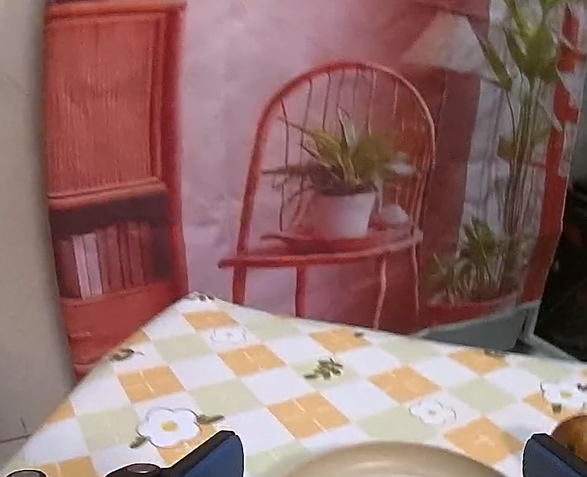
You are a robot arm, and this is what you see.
**Using depth, how far is the surface at (x=186, y=80) from the surface at (x=549, y=402)?**
Roughly 26.4 in.

**What distance is the surface at (x=342, y=315) from the camera at?**
It's about 42.4 in away.

**In this picture, how far from the camera is the surface at (x=353, y=424)?**
Close to 17.3 in.

**In this picture, how far from the camera is the surface at (x=327, y=301)?**
I'd say 41.4 in.

**Which one is less deep in the scene, the surface at (x=457, y=247) or the surface at (x=186, y=80)?**
The surface at (x=186, y=80) is the nearer one.

**Does the camera see the surface at (x=549, y=402) from a shorter distance than the surface at (x=375, y=276)?**
Yes

